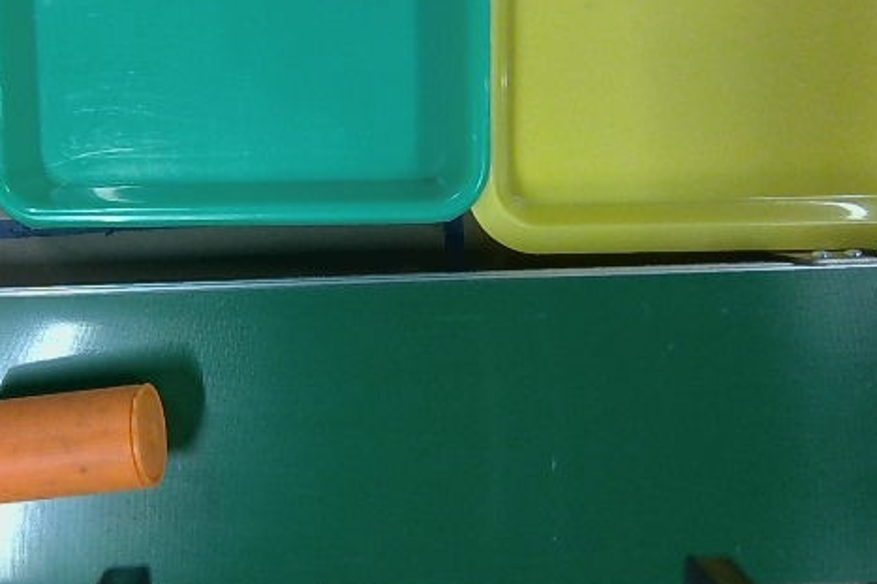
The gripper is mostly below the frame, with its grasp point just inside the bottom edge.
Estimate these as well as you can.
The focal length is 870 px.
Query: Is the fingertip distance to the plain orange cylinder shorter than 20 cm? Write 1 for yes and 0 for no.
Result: 0
